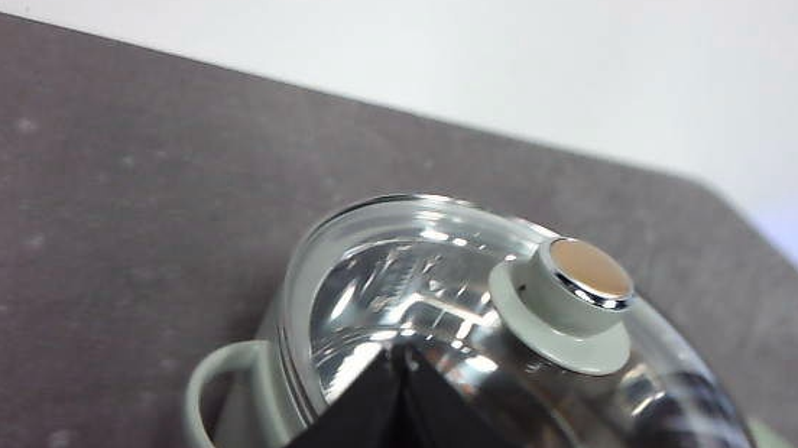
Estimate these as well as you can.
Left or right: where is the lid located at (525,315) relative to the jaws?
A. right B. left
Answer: A
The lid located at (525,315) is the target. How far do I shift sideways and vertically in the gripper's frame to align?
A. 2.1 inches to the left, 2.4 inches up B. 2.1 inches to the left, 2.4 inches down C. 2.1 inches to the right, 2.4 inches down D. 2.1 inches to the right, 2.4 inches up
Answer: C
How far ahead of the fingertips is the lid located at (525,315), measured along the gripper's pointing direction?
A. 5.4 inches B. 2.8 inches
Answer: A
